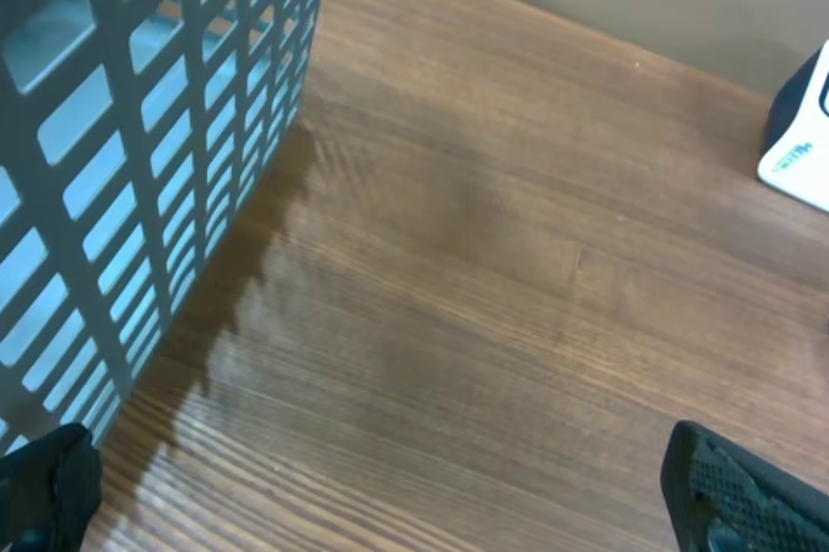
how much to nudge the hand left or right for the grey basket near [65, 75]
Left by 6.8 centimetres.
Determine if the end effector, advanced 9 centimetres along its pointing direction, would still be short of the grey basket near [65, 75]. True or false?
False.
How big a vertical shift, in the gripper frame, aims the gripper at the grey basket near [65, 75]?
Up by 5.3 centimetres.
